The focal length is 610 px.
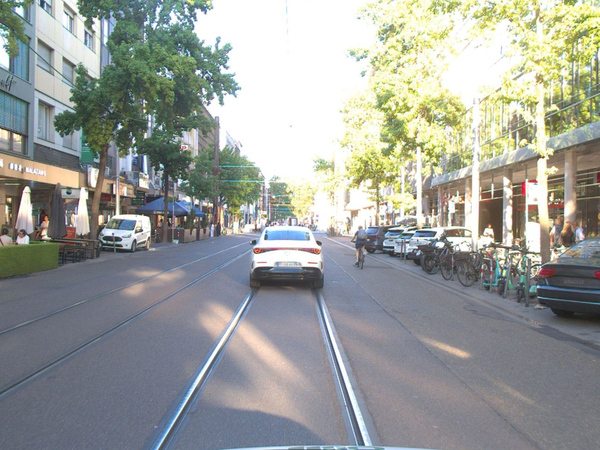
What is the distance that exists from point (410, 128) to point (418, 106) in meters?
1.42

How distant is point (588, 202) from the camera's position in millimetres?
26545

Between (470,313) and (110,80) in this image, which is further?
(110,80)

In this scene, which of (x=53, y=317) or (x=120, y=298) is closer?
(x=53, y=317)

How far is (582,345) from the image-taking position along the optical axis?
28.3ft

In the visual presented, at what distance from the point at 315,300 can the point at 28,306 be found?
5.48 meters

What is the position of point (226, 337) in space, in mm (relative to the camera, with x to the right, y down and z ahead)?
(-998, 1450, 8228)

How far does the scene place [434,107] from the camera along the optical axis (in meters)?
27.6

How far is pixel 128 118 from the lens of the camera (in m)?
27.5

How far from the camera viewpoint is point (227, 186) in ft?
239

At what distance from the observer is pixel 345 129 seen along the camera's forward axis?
43.9 metres

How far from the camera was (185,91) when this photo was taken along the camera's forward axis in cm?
3206

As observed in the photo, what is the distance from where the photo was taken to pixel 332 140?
44.9 m

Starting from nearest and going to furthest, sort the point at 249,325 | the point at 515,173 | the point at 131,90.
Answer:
the point at 249,325, the point at 131,90, the point at 515,173

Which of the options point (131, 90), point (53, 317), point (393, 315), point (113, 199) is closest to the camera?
point (53, 317)

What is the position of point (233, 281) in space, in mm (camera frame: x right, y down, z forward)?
(-1798, 1434, 16276)

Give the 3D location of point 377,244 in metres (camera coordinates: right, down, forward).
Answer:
(4.70, 1.13, 36.59)

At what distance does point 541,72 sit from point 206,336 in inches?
387

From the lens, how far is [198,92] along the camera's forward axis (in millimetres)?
28250

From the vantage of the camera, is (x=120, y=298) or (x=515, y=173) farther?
(x=515, y=173)

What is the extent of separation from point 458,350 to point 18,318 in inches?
267

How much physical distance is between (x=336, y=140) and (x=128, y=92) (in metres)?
21.3

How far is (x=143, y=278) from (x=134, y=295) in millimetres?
4141
